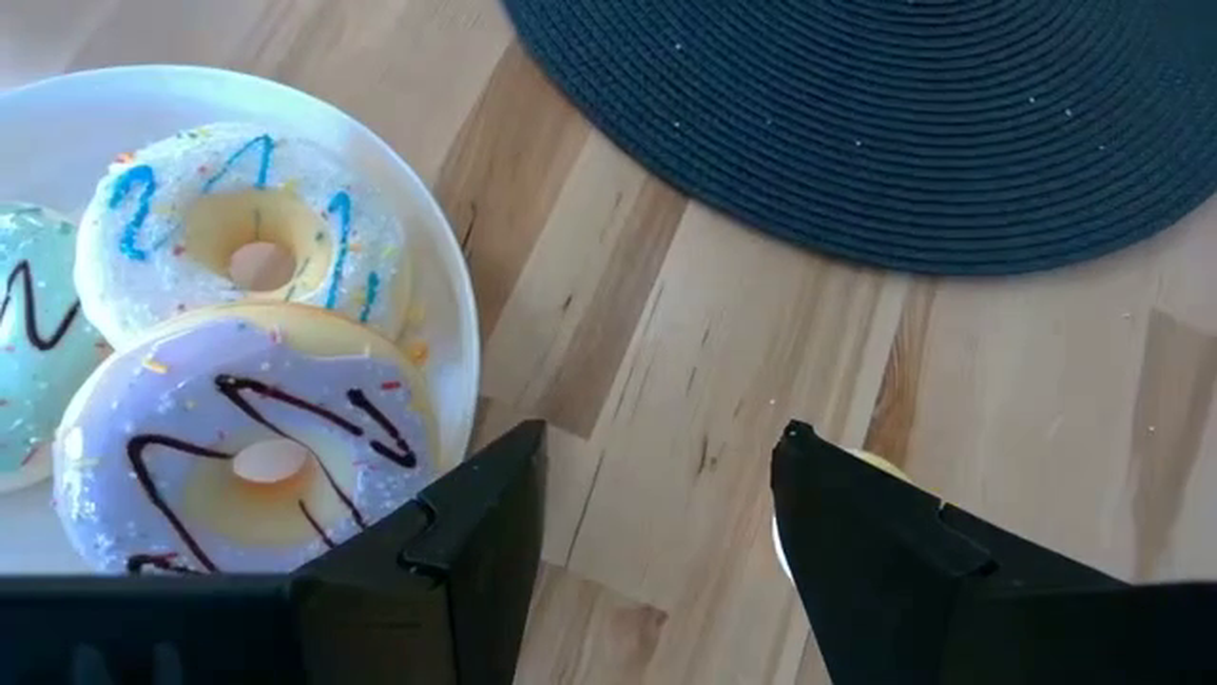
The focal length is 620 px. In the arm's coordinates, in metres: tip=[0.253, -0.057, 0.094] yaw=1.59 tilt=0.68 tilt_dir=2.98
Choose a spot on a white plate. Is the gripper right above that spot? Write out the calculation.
White plate: at (82, 117)
Where the gripper would land: (600, 503)
Offset right in the image ≈ -0.174 m
Offset up in the image ≈ 0.119 m
Image right, in the arm's axes = (cos(yaw), sin(yaw)) = (cos(1.59), sin(1.59)) = (-0.019, 1.000)
Image up, in the arm's axes = (-sin(yaw), cos(yaw)) = (-1.000, -0.019)
Move = offset right · image right + offset up · image up = -0.174 · (-0.019, 1.000) + 0.119 · (-1.000, -0.019) = (-0.116, -0.176) m
New position = tip + move = (0.253, -0.057) + (-0.116, -0.176) = (0.137, -0.233) m
Distance to move = √((-0.116)² + (-0.176)²) = 0.211 m
Lined up (within 0.02 m)? 0.211 ≥ 0.02, so no
